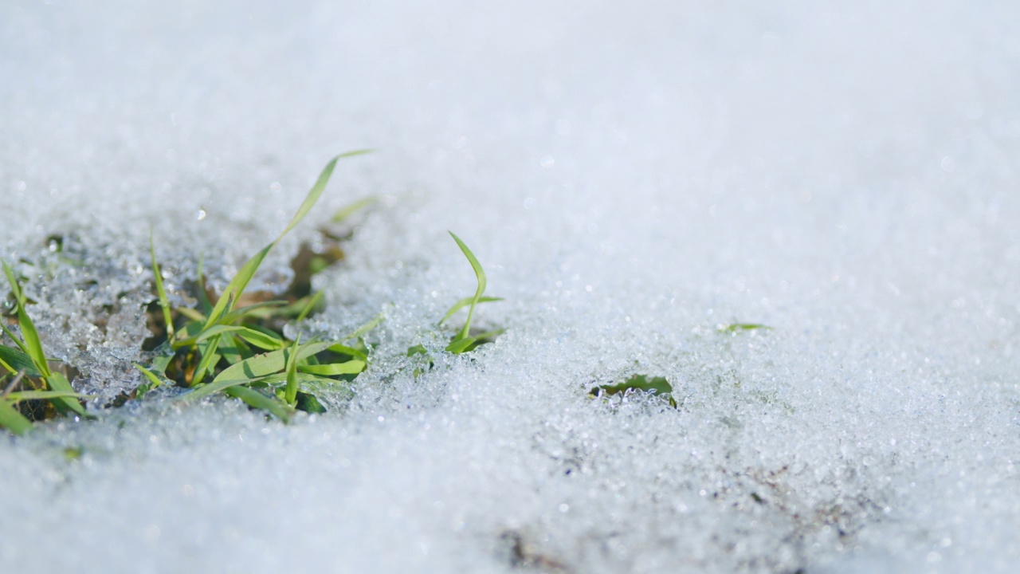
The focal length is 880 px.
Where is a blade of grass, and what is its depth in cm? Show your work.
Location: (260, 257)
Edge pixels: (205, 326), (358, 150)
Size in pixels = sqrt((358 - 205)^2 + (326 - 150)^2) = 233 px
True size ≈ 6.5 cm
Distance = focal length * true size / size in pixels = 880 * 6.5 / 233 = 24.5 cm
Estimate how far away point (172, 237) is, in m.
0.285
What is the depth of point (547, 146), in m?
0.336
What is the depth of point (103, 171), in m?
0.300
